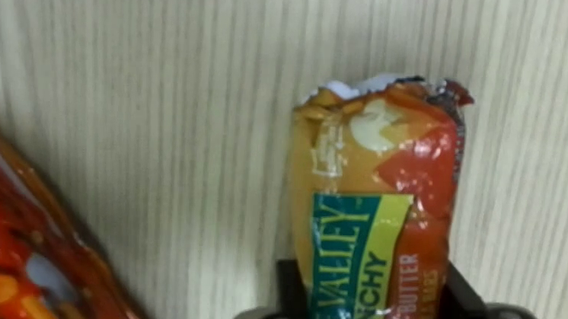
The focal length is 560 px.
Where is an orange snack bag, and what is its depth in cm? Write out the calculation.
Position in the image: (377, 147)
Edge pixels: (293, 230), (447, 252)
Apparent size = √((447 − 293)² + (252 − 230)²) = 156 px
Actual size ≈ 4.0 cm
Depth = focal length × actual size ÷ apparent size = 560 × 4.0 ÷ 156 = 14.4 cm
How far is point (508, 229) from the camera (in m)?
0.191
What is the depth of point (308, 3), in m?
0.156
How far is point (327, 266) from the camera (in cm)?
14.4
